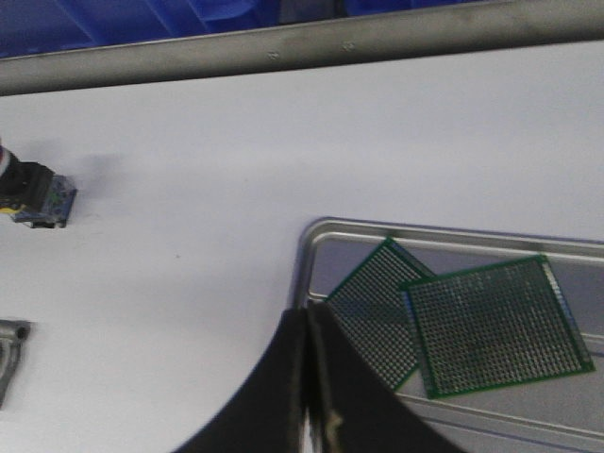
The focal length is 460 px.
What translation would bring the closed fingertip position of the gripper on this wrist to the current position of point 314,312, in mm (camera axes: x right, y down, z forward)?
(1, -9, -8)

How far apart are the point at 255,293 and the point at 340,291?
52mm

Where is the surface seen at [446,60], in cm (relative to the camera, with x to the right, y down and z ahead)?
(10.2, -10.7, 32.3)

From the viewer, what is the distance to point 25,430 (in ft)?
0.893

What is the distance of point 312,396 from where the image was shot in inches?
3.75

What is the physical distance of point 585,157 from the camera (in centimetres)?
27.0

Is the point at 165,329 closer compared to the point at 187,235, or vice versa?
the point at 165,329

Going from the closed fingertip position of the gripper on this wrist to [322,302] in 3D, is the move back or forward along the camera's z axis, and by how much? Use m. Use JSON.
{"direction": "forward", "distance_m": 0.147}

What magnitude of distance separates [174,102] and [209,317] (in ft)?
0.590

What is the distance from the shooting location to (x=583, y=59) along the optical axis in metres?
0.298

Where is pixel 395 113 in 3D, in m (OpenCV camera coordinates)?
(0.065, -0.069, 0.314)

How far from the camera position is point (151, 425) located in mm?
258

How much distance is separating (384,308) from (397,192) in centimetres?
7.4

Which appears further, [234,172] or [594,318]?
[234,172]

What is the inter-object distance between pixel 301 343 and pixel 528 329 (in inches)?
7.24

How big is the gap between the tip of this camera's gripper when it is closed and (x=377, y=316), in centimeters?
14.4

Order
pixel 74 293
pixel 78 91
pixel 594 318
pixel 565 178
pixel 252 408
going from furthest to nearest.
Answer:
1. pixel 78 91
2. pixel 74 293
3. pixel 565 178
4. pixel 594 318
5. pixel 252 408

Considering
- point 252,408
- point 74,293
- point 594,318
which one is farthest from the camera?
point 74,293

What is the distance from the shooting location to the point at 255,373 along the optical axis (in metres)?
0.083

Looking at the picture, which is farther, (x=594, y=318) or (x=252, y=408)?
(x=594, y=318)

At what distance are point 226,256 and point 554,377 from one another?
189 mm

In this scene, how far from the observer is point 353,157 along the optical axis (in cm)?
30.6

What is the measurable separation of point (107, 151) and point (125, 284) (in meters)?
0.116

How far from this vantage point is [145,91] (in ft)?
1.248

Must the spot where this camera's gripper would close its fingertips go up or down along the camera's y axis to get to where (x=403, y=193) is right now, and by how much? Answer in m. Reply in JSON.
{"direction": "up", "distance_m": 0.045}

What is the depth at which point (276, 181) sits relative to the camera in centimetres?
31.2

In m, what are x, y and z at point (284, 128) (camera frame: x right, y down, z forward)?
(-0.010, -0.062, 0.330)
